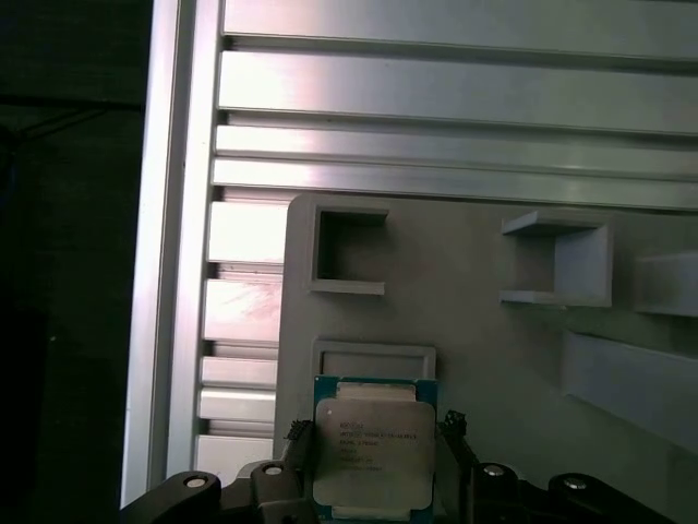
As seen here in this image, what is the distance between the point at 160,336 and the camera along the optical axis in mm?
221

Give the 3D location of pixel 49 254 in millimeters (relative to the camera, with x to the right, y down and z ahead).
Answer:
(-747, -33, 1072)

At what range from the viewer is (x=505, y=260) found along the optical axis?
0.705ft

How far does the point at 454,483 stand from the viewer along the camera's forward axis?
0.399 feet

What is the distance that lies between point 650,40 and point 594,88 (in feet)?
0.129

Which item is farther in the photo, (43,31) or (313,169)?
(43,31)

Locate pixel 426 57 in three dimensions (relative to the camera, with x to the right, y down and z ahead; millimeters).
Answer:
(42, -112, 229)

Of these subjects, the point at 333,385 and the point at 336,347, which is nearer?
the point at 333,385

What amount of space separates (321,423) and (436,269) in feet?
0.324

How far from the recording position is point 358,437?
151 millimetres

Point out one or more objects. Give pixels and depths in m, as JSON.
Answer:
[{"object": "cpu", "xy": [373, 450], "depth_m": 0.151}]

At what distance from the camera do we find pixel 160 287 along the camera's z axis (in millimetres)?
221

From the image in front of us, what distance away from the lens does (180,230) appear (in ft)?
0.736

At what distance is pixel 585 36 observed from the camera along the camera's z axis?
8.85 inches

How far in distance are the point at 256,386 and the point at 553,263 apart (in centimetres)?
16.2

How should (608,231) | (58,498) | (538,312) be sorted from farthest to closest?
(58,498), (538,312), (608,231)

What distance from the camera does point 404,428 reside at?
0.151 m

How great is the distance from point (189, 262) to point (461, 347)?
0.474 ft
